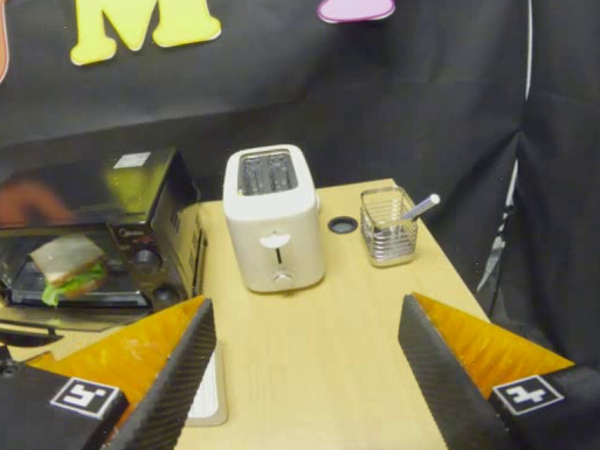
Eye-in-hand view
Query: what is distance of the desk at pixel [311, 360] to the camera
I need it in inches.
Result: 16.0 inches.
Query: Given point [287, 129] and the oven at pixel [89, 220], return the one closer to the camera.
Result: The oven at pixel [89, 220].
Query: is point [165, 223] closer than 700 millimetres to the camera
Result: Yes.
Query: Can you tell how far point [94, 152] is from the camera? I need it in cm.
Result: 78.0 centimetres.
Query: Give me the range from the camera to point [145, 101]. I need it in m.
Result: 0.734 metres.
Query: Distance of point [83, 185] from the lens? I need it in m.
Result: 0.465 metres.
